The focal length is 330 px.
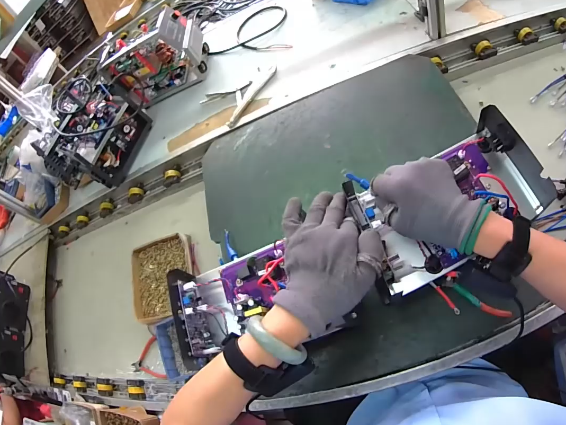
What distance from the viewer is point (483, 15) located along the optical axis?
0.579 metres

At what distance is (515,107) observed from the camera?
57.1cm

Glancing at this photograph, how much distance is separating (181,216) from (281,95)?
16.26 inches

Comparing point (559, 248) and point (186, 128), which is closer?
point (559, 248)

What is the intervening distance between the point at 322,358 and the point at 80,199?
943mm

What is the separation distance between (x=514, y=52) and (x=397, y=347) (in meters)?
0.733

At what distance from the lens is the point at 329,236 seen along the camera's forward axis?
1.091 ft

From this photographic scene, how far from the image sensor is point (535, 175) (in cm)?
30.3

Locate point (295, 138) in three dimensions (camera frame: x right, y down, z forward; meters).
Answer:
(0.026, -0.157, 0.683)

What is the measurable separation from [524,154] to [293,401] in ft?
1.732

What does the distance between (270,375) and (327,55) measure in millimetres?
719

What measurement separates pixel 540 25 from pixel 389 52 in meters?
0.459

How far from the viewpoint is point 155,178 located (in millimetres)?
897

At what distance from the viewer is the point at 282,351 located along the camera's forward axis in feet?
0.973

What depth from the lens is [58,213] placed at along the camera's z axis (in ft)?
3.369

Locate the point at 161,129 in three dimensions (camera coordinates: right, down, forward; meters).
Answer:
(-0.367, -0.236, 0.899)

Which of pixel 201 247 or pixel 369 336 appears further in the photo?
pixel 201 247

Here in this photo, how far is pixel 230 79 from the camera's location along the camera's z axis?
0.849 metres

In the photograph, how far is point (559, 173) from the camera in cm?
48.2

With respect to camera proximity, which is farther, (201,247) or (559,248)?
(201,247)

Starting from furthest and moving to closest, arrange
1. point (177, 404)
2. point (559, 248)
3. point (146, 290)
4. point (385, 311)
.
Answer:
point (146, 290)
point (385, 311)
point (177, 404)
point (559, 248)

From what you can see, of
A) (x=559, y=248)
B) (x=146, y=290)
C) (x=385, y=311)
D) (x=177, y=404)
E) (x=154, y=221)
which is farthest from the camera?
(x=154, y=221)

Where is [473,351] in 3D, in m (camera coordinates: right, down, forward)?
(0.286, 0.229, 0.410)
